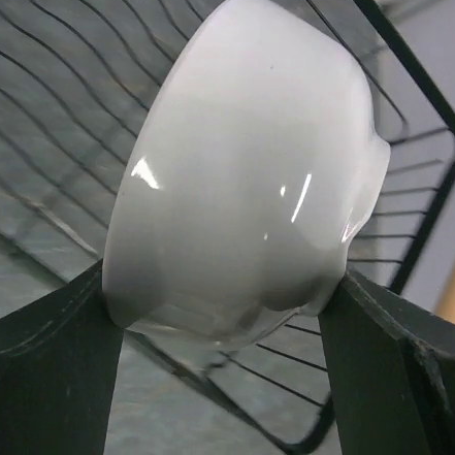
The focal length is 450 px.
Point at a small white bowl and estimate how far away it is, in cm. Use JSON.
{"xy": [257, 168], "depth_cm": 10.4}
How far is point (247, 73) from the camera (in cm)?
10.3
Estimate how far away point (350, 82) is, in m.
0.114
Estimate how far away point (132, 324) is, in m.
0.119
